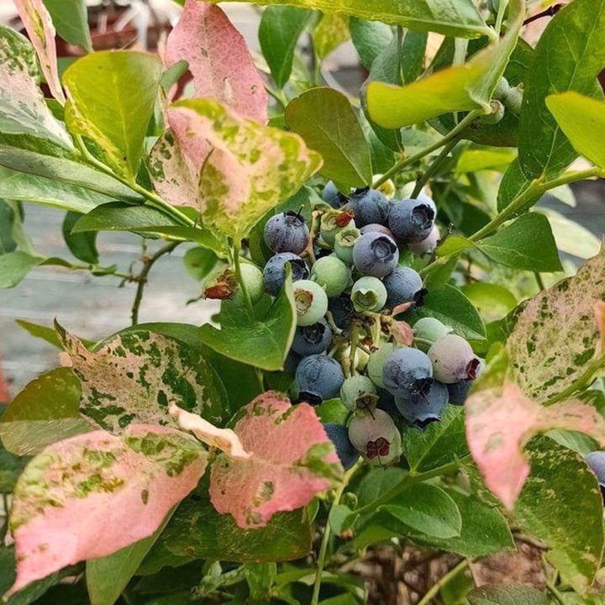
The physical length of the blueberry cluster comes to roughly 8.0 cm.
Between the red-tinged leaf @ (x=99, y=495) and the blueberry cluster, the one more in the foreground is the red-tinged leaf.
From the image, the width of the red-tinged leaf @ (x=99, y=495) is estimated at 2.9 cm.
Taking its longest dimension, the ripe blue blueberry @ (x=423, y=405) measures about 1.4 cm.
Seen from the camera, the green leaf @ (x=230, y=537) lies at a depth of 30.8 cm.
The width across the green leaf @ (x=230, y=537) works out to 2.4 cm.
